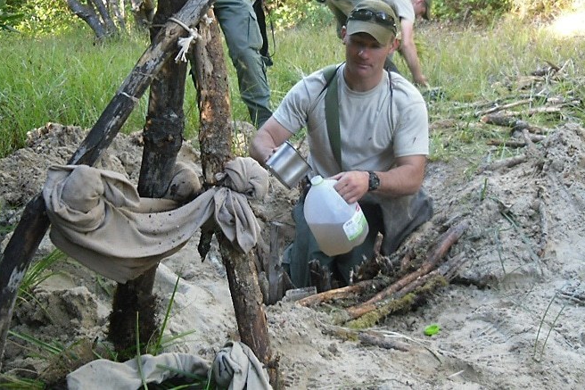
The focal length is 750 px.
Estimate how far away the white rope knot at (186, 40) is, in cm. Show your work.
Edges: (177, 19), (183, 62)
Physical size ≈ 13.0 cm
Size in the image = √((183 - 177)² + (62 - 19)²) = 43 px
Depth = focal length × physical size / size in the image = 750 × 13.0 / 43 = 226.7 cm
